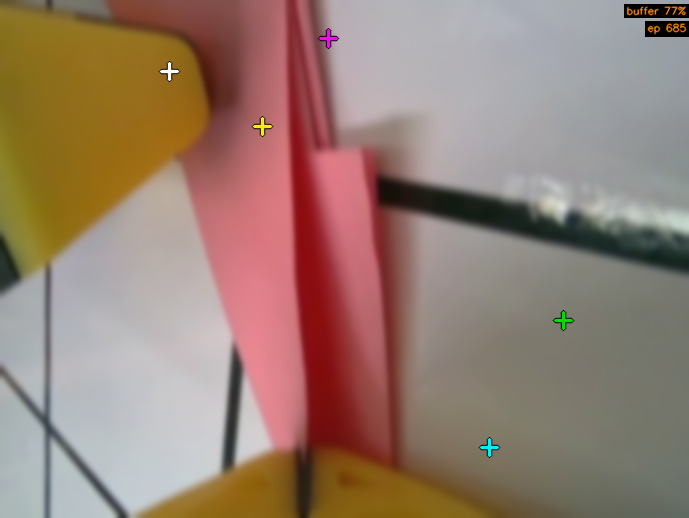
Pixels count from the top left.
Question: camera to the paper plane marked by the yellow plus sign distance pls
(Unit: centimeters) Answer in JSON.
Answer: {"value_cm": 9.5}

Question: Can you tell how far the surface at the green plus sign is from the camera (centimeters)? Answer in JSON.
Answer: {"value_cm": 6.9}

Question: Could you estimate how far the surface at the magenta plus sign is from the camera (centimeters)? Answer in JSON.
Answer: {"value_cm": 9.0}

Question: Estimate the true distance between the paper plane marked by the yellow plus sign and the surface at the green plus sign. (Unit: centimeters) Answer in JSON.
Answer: {"value_cm": 5.5}

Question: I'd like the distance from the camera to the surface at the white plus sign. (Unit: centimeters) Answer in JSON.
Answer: {"value_cm": 8.7}

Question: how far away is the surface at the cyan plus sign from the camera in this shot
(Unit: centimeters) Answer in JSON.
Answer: {"value_cm": 7.7}

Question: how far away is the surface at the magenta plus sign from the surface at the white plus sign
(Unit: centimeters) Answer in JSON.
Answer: {"value_cm": 2.5}

